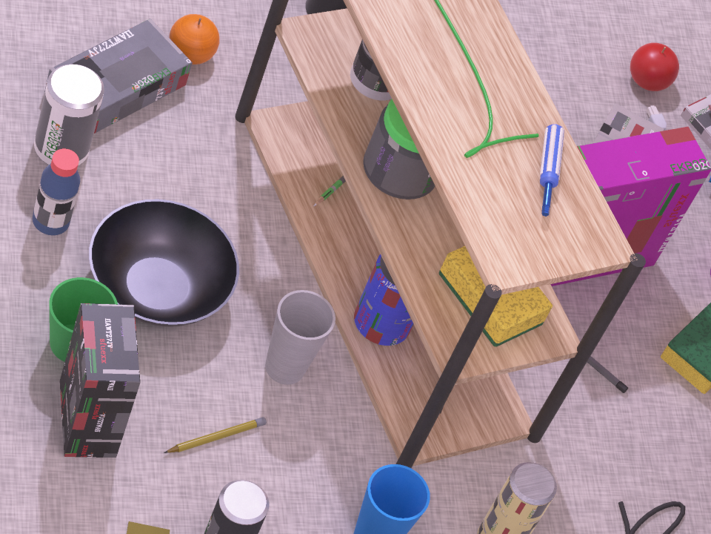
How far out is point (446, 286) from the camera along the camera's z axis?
8.503ft

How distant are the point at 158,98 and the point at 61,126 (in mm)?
194

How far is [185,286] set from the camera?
2.73 meters

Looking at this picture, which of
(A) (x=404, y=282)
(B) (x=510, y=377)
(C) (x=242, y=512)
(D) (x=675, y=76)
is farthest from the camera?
(D) (x=675, y=76)

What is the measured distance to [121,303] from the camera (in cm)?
268.0

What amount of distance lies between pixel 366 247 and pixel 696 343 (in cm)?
41.3

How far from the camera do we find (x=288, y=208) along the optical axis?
2824 millimetres

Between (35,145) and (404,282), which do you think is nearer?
(404,282)

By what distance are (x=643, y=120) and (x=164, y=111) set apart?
0.62 metres

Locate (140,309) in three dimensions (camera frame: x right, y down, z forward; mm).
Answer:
(-246, 49, 2694)

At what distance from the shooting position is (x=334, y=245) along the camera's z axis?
2.81 metres

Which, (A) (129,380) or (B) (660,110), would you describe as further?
(B) (660,110)

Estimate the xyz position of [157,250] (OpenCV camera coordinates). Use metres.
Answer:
(-0.231, -0.019, 2.748)

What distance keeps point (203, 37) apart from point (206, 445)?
55.2 centimetres

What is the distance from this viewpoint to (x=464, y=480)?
267.4 cm

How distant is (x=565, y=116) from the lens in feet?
9.96

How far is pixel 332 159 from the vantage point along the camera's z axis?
2.88 metres

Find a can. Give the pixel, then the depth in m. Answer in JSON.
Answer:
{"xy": [69, 112], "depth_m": 2.699}
